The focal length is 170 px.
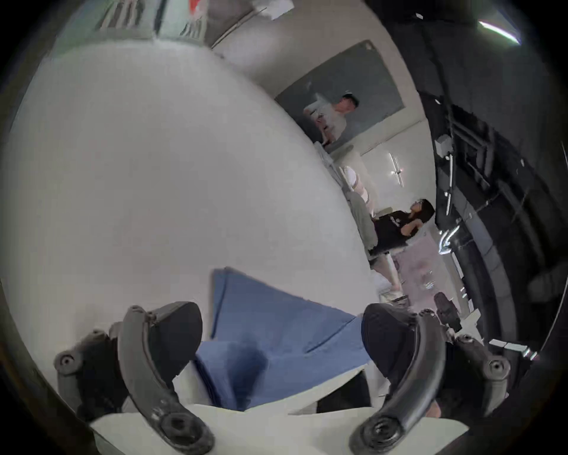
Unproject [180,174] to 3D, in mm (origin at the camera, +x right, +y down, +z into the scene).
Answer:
(-121, -62, 165)

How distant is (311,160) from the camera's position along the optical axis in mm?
805

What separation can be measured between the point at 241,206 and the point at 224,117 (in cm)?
24.1

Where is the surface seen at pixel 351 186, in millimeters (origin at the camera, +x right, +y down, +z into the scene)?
(1137, -705, 2683)

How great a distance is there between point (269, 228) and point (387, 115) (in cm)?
349.1

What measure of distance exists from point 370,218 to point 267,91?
236.4cm

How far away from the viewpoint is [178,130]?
186 mm

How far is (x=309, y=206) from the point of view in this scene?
1.482ft

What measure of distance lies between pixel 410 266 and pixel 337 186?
6.769 meters

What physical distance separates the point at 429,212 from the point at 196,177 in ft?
5.817

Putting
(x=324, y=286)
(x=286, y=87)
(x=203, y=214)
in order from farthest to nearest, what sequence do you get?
(x=286, y=87) > (x=324, y=286) > (x=203, y=214)

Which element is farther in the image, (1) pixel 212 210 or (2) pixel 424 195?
(2) pixel 424 195

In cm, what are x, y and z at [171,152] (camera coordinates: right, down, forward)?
(-14.1, -9.4, 16.5)

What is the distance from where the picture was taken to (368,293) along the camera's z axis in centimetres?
61.1

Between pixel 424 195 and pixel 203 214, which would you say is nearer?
pixel 203 214

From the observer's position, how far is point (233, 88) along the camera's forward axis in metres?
0.472

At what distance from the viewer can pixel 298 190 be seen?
443mm

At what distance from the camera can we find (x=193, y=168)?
185 millimetres

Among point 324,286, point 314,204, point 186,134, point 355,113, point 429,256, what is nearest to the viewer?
point 186,134

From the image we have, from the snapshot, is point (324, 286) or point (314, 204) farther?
point (314, 204)

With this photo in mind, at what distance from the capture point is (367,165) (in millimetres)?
3157

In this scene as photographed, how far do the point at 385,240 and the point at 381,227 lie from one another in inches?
5.06

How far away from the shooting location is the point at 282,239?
274 millimetres
